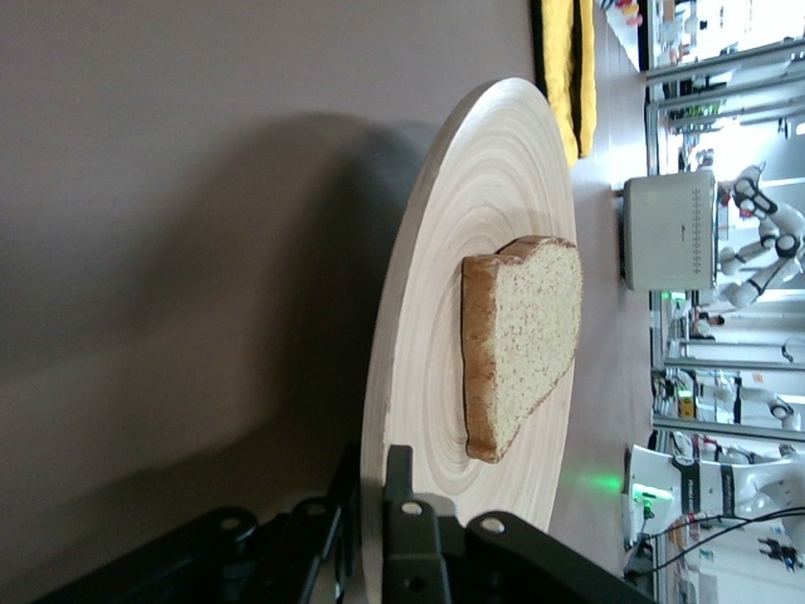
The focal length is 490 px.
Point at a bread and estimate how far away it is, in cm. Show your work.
Pixel: (522, 341)
Endpoints: (521, 237), (521, 427)
Apparent size = 427 - 237 = 190 px
Actual size ≈ 10.7 cm
Depth = focal length × actual size / apparent size = 490 × 10.7 / 190 = 27.6 cm
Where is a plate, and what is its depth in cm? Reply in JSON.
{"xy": [453, 303], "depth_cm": 23.0}
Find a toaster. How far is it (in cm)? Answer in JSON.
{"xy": [669, 229], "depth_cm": 100.6}
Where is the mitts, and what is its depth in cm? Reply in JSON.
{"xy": [562, 69], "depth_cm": 54.0}
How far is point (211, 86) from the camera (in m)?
0.17
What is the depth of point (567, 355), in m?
0.32
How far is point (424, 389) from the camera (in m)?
0.21
